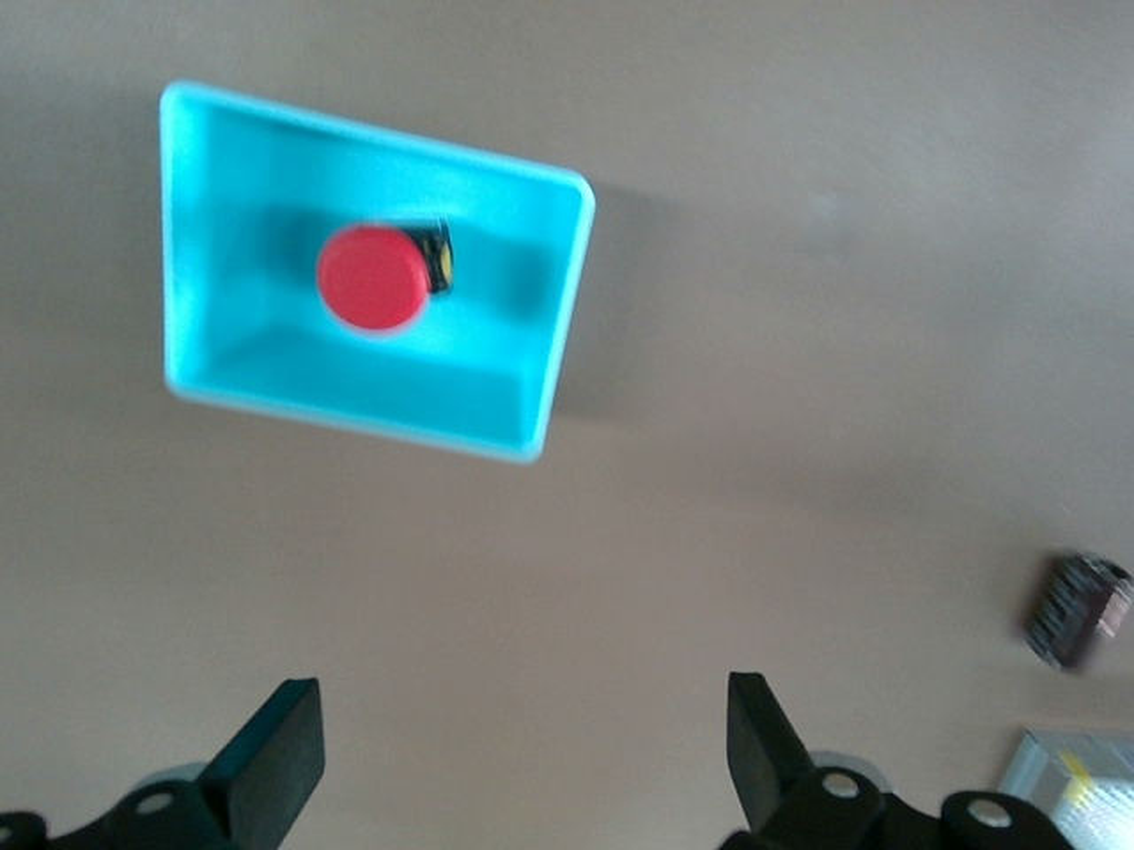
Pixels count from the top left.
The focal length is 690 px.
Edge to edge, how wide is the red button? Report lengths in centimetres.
3.7 centimeters
